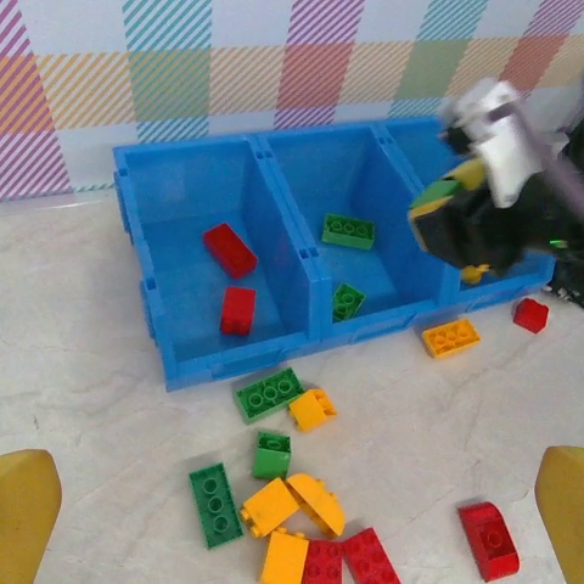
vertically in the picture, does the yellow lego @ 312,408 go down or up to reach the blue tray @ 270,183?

Up.

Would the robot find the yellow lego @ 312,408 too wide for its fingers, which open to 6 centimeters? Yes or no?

No.

